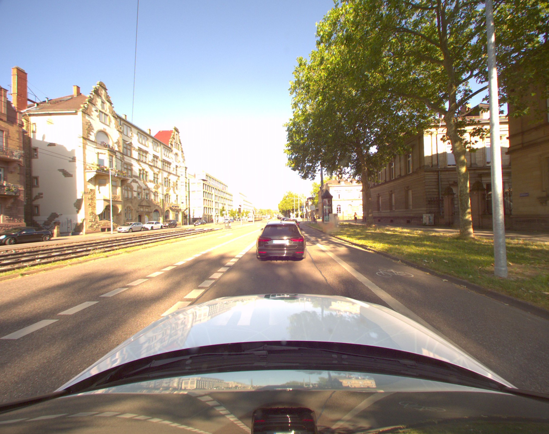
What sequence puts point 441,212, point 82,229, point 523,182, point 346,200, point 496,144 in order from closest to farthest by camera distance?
point 496,144 < point 523,182 < point 441,212 < point 82,229 < point 346,200

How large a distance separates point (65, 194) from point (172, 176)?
2361 cm

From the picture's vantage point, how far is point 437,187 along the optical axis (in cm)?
1971

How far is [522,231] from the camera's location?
37.4ft

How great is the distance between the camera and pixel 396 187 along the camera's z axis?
2494 centimetres

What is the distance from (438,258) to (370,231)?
33.9 ft

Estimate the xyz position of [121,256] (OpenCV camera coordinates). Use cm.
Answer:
(-651, 165, 855)

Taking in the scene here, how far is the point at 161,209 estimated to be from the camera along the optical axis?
44.4m

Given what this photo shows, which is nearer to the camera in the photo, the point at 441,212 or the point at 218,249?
the point at 218,249

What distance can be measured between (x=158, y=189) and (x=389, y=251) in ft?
155

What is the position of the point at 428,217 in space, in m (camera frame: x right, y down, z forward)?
(13.85, 0.16, 18.94)

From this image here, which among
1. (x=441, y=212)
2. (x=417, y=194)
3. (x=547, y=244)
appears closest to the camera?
(x=547, y=244)

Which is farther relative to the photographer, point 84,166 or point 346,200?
point 346,200

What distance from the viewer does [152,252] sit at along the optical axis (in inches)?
369

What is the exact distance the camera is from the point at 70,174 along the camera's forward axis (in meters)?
26.9

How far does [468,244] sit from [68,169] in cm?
4054

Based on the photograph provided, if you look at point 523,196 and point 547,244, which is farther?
point 523,196

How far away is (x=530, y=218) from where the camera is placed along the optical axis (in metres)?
11.5

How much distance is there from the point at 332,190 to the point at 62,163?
57.4m

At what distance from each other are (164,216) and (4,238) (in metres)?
29.6

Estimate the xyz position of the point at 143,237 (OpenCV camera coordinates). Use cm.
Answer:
(-1350, 209, 2055)

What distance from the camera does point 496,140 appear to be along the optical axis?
4.45 m

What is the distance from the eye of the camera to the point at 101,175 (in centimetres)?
2896
